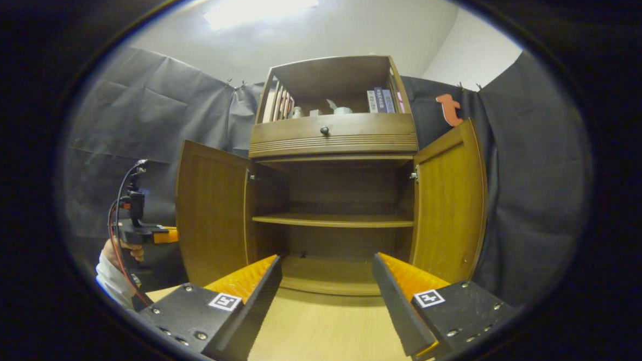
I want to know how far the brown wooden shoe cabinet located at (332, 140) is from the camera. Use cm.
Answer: It's 58.4 centimetres away.
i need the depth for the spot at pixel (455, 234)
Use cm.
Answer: I'd estimate 25.6 centimetres.
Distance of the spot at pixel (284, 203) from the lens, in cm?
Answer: I'd say 97.6 centimetres.
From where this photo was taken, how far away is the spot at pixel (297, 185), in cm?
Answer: Somewhere near 102.7 centimetres.
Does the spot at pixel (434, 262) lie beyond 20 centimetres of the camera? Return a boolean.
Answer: true
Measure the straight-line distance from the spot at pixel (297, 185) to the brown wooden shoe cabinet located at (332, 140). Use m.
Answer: ~0.514 metres
